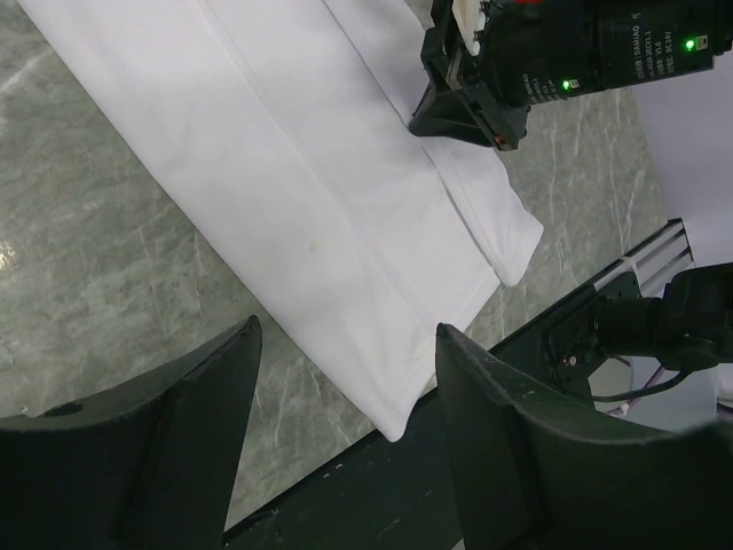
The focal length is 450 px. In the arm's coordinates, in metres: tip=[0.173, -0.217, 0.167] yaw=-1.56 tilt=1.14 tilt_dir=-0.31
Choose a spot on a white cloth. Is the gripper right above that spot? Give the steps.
White cloth: pixel (364, 229)
Where the gripper would land: (211, 338)
Offset right in the image ≈ 0.110 m
Offset up in the image ≈ 0.086 m
Image right, in the arm's axes = (cos(yaw), sin(yaw)) = (cos(-1.56), sin(-1.56)) = (0.011, -1.000)
Image up, in the arm's axes = (-sin(yaw), cos(yaw)) = (1.000, 0.011)
Move = offset right × image right + offset up × image up = 0.110 × (0.011, -1.000) + 0.086 × (1.000, 0.011) = (0.087, -0.109) m
Goal = tip + move = (0.173, -0.217) + (0.087, -0.109) = (0.260, -0.326) m
Length of the move = √(0.087² + (-0.109)²) = 0.139 m
Lined up (within 0.02 m)? 0.139 ≥ 0.02, so no
